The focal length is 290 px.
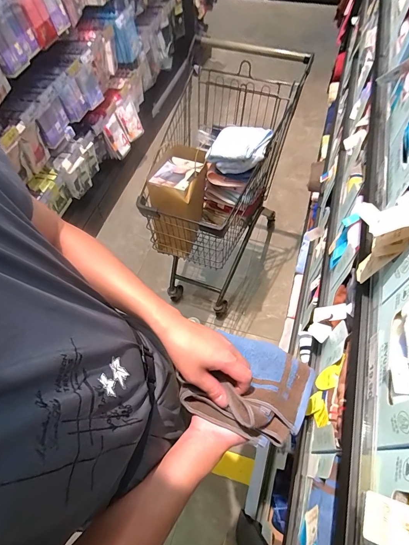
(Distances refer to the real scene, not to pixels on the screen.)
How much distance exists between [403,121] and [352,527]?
693 millimetres

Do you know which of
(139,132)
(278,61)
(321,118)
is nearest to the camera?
(278,61)

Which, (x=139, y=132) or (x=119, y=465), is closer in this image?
(x=119, y=465)

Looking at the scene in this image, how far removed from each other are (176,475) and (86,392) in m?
0.189

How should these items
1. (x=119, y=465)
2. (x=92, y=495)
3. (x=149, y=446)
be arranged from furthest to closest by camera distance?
(x=149, y=446)
(x=119, y=465)
(x=92, y=495)

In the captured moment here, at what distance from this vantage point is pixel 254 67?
1180 millimetres

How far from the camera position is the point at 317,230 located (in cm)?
112.2

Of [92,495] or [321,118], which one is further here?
[321,118]

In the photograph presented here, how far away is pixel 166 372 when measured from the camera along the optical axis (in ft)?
1.432

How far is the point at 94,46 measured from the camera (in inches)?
61.88

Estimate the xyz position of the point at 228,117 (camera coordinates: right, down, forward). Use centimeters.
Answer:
(10.1, -61.2, 128.1)

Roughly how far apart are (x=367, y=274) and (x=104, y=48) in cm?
180.7

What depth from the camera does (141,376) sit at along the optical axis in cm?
36.3

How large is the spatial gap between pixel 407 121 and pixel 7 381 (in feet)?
2.445

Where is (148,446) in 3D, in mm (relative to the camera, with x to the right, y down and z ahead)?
(-73, 231, 361)

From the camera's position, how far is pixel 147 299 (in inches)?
15.94

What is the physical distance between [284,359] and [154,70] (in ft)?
8.052

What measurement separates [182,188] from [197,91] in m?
0.510

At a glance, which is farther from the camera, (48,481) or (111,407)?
(111,407)

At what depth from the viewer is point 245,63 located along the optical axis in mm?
1175

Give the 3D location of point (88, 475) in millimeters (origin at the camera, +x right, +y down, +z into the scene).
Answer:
(-103, 183, 242)

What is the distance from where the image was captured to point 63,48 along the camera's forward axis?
1.526 meters

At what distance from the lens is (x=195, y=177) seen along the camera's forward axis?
105.3 centimetres
